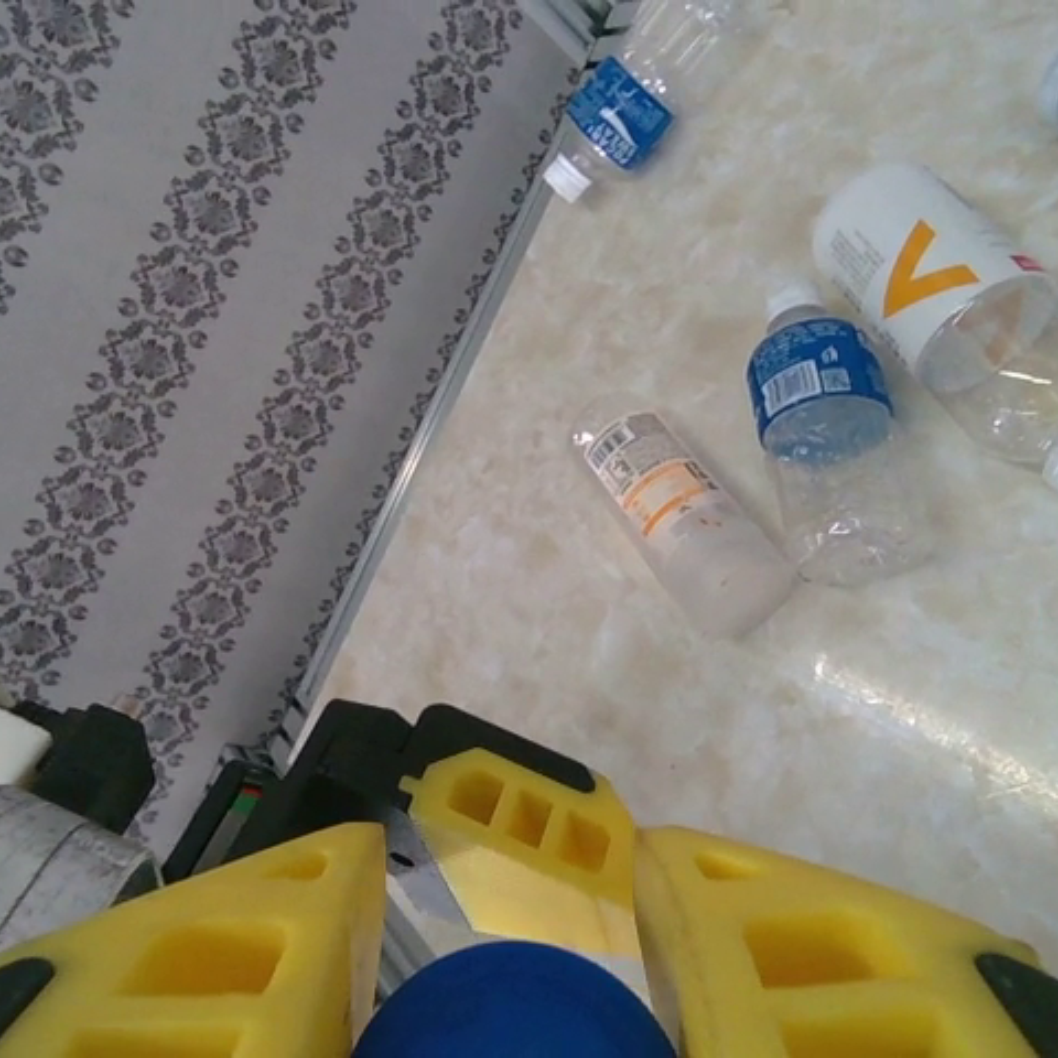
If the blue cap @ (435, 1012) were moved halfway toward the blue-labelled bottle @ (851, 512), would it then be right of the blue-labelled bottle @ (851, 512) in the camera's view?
no
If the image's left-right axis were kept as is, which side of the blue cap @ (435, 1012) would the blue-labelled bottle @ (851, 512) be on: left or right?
right
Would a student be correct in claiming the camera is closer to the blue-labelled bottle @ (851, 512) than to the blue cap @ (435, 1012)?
no
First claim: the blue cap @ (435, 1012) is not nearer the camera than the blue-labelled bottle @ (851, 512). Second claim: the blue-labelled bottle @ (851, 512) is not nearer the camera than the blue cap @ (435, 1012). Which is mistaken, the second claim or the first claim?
the first claim
